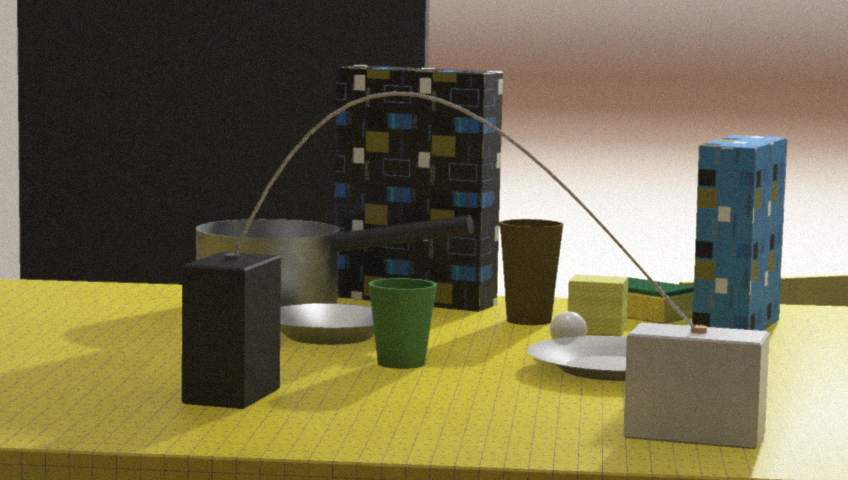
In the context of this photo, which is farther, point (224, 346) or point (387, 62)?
point (387, 62)

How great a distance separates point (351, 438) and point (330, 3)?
7.828 ft

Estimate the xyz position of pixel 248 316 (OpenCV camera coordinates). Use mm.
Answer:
(-161, 70, 1794)

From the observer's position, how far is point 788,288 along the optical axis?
365.0cm

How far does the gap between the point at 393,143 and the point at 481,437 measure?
2.318ft

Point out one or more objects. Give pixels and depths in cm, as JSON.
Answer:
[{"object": "cup", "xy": [530, 268], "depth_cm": 223.0}, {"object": "plate", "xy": [327, 318], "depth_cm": 220.6}]

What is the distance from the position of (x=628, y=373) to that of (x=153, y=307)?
78.8 cm

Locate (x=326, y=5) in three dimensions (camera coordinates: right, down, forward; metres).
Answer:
(-0.198, -0.477, 3.989)

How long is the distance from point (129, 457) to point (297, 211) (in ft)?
7.98

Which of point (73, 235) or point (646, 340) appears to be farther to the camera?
point (73, 235)

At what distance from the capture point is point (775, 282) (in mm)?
2274

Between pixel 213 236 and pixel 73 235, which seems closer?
pixel 213 236

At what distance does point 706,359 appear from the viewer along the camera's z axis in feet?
5.53

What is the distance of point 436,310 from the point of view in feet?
7.65

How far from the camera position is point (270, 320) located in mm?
1849

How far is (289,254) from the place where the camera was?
2238 mm

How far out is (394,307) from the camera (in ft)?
6.48

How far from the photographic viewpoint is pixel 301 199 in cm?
404.9
